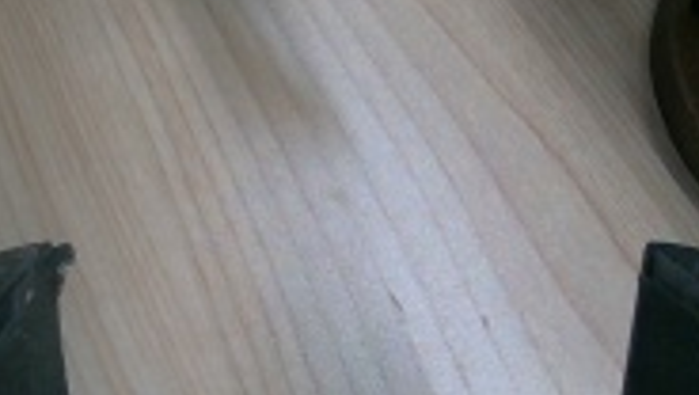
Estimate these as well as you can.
| distance camera to the spot at (347, 39) | 7.4 inches |
| the spot at (343, 366) distance from viewpoint | 6.1 inches |
| the spot at (408, 305) observed depth | 6.3 inches |
| range to the spot at (100, 351) | 6.0 inches |
| lens-to-spot at (58, 123) distance | 6.9 inches |
| depth to the spot at (510, 305) | 6.4 inches |
| lens-to-spot at (36, 172) distance | 6.7 inches |
